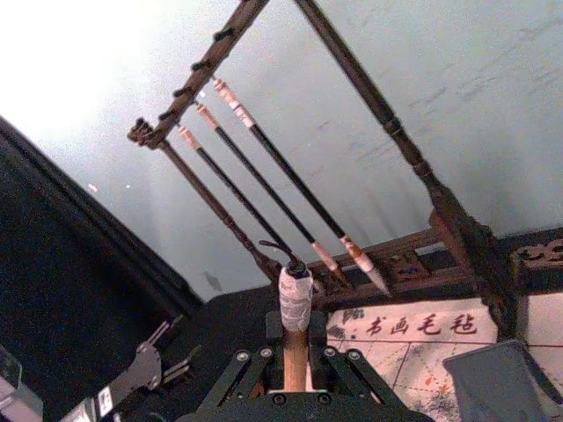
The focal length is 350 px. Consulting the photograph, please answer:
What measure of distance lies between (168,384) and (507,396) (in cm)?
36.2

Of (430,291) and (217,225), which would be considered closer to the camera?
(430,291)

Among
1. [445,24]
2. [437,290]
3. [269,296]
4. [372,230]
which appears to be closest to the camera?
[445,24]

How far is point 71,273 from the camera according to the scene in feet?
3.010

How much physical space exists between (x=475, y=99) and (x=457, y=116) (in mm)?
22

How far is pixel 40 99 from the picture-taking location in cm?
76.5

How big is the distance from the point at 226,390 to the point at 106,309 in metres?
0.956

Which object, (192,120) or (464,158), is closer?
(464,158)

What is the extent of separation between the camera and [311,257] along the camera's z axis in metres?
0.596

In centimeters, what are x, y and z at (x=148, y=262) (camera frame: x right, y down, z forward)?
(-37.3, 14.5, 98.3)

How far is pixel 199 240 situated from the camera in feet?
2.647

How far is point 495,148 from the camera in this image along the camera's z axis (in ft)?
1.092

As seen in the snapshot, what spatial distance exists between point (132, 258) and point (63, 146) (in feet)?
1.118

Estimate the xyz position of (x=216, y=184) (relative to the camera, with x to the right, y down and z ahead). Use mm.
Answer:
(-112, -49, 622)

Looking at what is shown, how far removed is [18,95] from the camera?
80.6 centimetres

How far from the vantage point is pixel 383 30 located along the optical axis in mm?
318

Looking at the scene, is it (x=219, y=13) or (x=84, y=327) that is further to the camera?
(x=84, y=327)

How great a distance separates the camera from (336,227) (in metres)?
0.330

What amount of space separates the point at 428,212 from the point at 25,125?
0.988 meters

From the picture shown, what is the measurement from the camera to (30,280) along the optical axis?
874mm

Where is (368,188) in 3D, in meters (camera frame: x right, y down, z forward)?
(0.115, -0.030, 0.448)

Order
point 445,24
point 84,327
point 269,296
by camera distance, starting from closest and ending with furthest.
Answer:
point 445,24, point 269,296, point 84,327

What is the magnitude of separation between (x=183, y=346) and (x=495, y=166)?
30.54 inches
